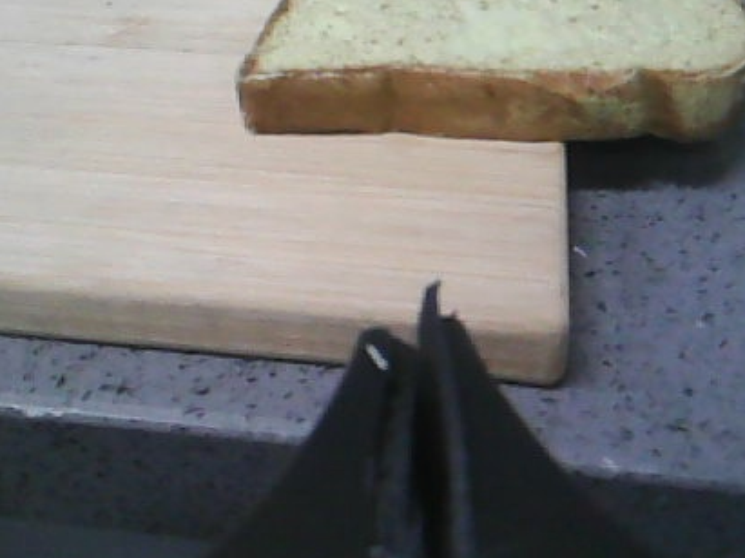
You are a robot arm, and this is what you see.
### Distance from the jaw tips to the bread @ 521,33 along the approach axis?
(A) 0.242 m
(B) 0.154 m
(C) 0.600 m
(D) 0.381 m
B

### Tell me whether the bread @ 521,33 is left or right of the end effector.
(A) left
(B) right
B

